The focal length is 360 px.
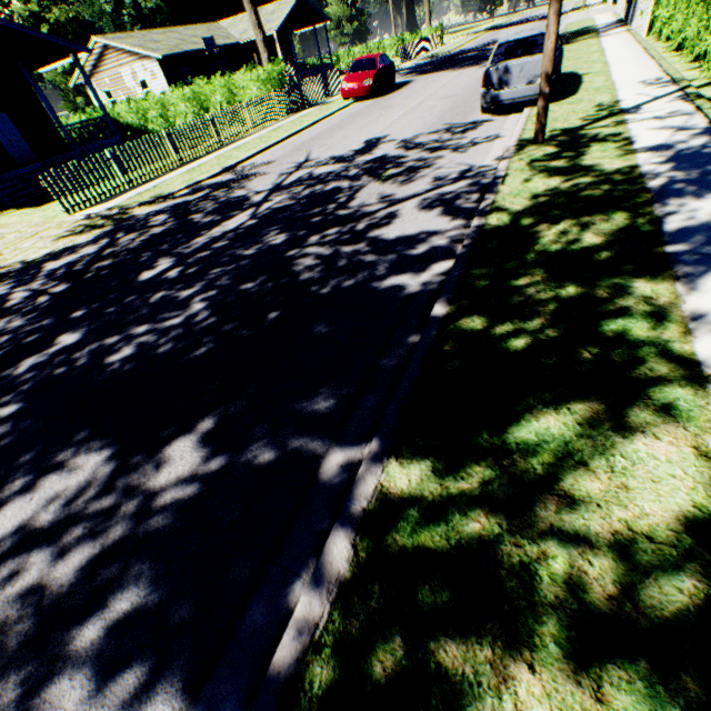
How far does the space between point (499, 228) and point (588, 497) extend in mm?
3769

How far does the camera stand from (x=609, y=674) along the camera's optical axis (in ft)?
5.05

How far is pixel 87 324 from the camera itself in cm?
529

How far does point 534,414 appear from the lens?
2.56 m

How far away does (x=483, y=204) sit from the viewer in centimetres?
547

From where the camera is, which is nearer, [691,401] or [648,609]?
[648,609]

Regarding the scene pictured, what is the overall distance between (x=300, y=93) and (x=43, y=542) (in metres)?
23.6

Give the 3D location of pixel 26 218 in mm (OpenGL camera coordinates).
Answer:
(-11734, 4888, -12664)

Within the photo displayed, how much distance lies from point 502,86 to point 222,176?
28.0ft

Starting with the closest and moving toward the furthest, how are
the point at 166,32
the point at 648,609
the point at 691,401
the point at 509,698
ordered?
the point at 509,698, the point at 648,609, the point at 691,401, the point at 166,32

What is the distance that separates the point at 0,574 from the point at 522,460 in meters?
3.77

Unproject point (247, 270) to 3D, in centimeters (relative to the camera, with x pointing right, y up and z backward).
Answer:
(-171, 134, -562)

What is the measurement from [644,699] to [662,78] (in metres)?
13.4

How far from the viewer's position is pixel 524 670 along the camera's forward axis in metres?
1.60

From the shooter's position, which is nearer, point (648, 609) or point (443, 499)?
point (648, 609)

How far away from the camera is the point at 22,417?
3.92 m

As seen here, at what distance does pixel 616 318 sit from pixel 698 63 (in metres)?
12.0

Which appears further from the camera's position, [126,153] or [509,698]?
[126,153]

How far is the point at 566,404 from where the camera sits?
2572 millimetres

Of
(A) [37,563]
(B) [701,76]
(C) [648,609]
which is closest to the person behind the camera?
(C) [648,609]

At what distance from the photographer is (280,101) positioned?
61.1 ft

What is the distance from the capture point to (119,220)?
954 cm

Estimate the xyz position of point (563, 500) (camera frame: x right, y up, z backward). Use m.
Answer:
(1.23, -0.85, -2.10)
